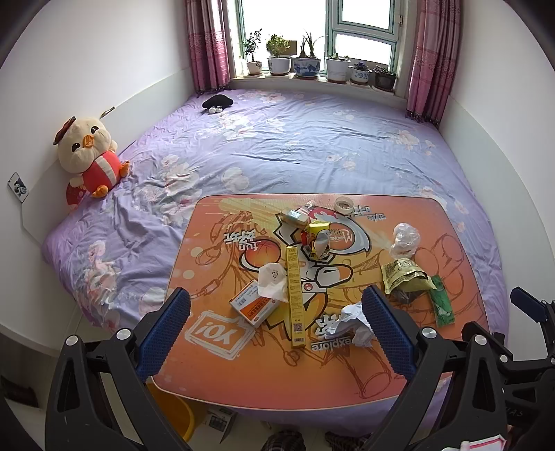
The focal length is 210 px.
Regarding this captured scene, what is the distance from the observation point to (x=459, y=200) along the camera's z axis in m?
0.73

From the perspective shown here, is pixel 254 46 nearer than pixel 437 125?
No

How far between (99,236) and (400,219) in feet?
3.39

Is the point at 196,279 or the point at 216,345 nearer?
the point at 216,345

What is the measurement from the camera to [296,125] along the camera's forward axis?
1.17 m

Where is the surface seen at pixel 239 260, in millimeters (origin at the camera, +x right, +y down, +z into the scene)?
(-60, 51, 340)

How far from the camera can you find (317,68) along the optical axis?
1313 millimetres

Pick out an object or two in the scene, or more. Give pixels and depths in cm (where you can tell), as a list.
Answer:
- littered orange table [222,347]: 25.1 cm
- window [312,31]

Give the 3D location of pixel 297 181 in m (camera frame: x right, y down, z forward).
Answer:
(0.081, -0.190, 0.837)

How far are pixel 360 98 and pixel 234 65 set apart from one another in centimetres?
112.5

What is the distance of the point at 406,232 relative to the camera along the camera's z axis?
1.014 ft

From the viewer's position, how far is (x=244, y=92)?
1545 millimetres

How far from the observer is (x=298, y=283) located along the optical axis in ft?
0.97

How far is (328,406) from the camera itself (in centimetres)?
19.2

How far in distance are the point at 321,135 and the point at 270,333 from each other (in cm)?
108.2

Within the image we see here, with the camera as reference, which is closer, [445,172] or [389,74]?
[445,172]

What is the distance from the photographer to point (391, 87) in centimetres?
123.4

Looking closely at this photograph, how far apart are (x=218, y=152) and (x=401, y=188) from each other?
899 mm
